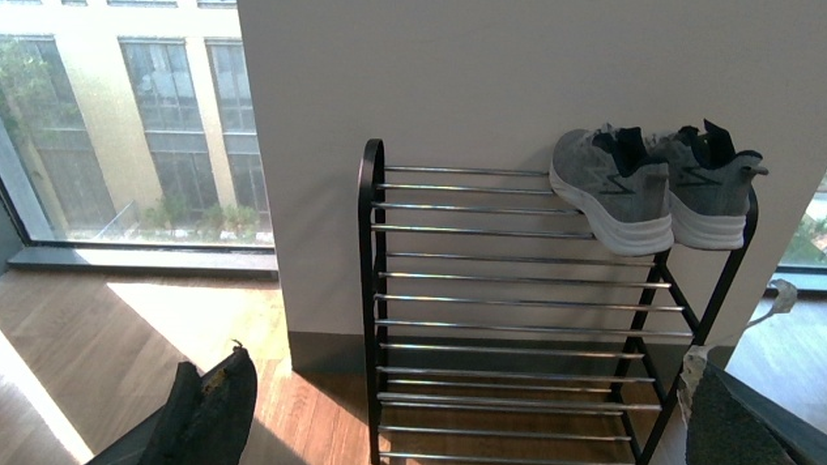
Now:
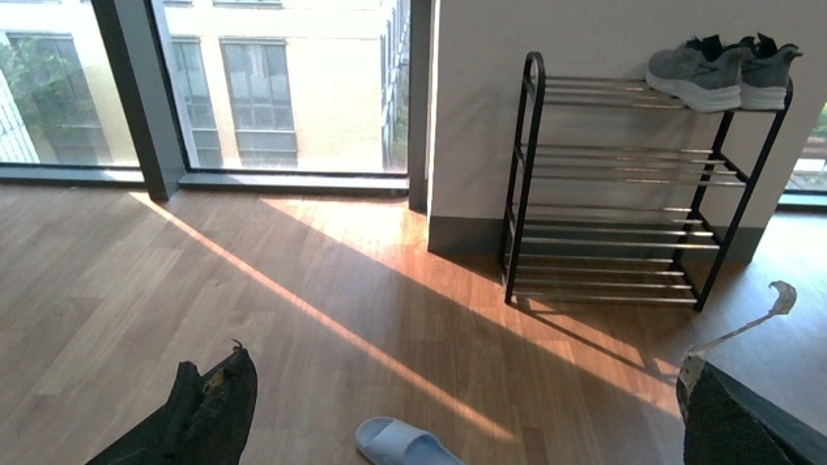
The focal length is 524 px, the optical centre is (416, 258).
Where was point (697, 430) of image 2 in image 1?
on the gripper
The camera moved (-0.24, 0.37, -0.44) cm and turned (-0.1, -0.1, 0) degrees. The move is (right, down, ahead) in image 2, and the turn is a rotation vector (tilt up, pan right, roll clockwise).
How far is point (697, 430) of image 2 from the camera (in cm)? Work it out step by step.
Match in image 1: it moves with the camera, so can't triangulate
Depth by eye ~ 9.2 cm
